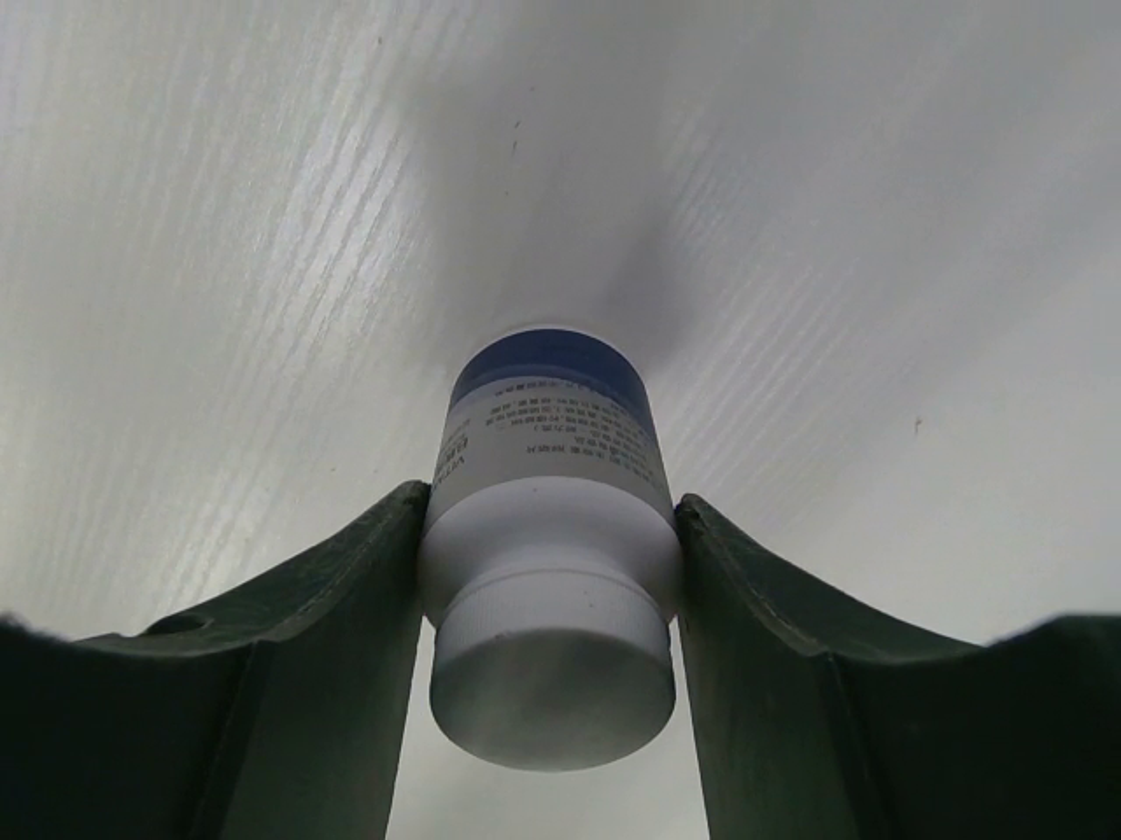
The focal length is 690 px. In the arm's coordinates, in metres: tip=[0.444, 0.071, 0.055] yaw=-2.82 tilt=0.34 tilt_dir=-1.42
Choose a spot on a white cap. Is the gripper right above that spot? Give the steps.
White cap: at (550, 676)
Going straight down, the gripper lands at: (550, 501)
Gap right in the image: about -0.002 m
Gap up in the image: about 0.007 m (as if seen from straight overhead; perspective puts the point's pixel below the landing spot)
Image right, in the arm's axes = (cos(yaw), sin(yaw)) = (cos(-2.82), sin(-2.82)) = (-0.949, -0.316)
Image up, in the arm's axes = (-sin(yaw), cos(yaw)) = (0.316, -0.949)
Move = gap right * image right + gap up * image up = -0.002 * (-0.949, -0.316) + 0.007 * (0.316, -0.949) = (0.004, -0.006) m
Target = tip + move = (0.444, 0.071) + (0.004, -0.006) = (0.448, 0.065) m
Length of the move = sqrt(0.004^2 + (-0.006)^2) = 0.007 m
Lined up (within 0.02 m)? 0.007 < 0.02, so yes
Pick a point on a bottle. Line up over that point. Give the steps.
Bottle: at (549, 436)
Going straight down, the gripper lands at: (550, 501)
Gap right in the image: about -0.001 m
Gap up in the image: about 0.026 m
Image right, in the arm's axes = (cos(yaw), sin(yaw)) = (cos(-2.82), sin(-2.82)) = (-0.949, -0.316)
Image up, in the arm's axes = (-sin(yaw), cos(yaw)) = (0.316, -0.949)
Move = gap right * image right + gap up * image up = -0.001 * (-0.949, -0.316) + 0.026 * (0.316, -0.949) = (0.009, -0.024) m
Target = tip + move = (0.444, 0.071) + (0.009, -0.024) = (0.453, 0.047) m
Length of the move = sqrt(0.009^2 + (-0.024)^2) = 0.026 m
Lined up before the move (within 0.02 m)? 0.026 >= 0.02, so no
